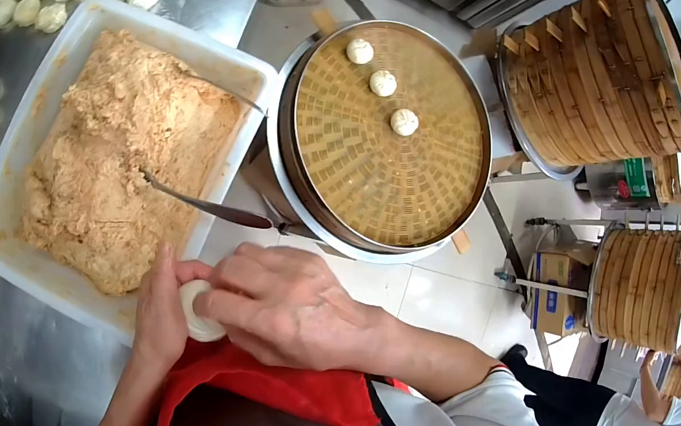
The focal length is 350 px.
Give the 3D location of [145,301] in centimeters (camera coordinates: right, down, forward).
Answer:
(-14.9, 7.0, 23.5)

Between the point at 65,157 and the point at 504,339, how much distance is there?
2137 millimetres

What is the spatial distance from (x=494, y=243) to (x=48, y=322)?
1.860 meters

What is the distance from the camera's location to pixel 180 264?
0.273m

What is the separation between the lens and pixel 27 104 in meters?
0.267

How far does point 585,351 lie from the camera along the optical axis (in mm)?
2172

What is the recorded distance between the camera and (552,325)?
1483 millimetres

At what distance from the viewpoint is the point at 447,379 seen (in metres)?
0.295

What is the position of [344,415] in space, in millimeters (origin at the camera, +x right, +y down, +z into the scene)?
(7, 149, 229)

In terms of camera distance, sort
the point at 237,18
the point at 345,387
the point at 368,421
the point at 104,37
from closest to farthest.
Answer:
the point at 368,421, the point at 345,387, the point at 104,37, the point at 237,18

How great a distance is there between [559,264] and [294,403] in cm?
162.7

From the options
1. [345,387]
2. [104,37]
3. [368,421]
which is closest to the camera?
[368,421]

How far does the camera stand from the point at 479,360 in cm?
32.7

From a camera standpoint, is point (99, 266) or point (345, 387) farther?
point (99, 266)

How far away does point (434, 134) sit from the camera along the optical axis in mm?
779

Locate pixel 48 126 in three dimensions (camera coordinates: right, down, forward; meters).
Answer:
(-0.360, -0.111, 0.316)

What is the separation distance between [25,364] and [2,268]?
20.8 cm

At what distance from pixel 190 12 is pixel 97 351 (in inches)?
21.04

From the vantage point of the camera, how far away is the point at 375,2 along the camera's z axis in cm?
141.4

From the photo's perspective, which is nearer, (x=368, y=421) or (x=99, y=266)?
(x=368, y=421)

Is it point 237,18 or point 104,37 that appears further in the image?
point 237,18

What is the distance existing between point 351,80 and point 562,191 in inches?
77.68

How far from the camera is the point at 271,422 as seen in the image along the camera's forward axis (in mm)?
242
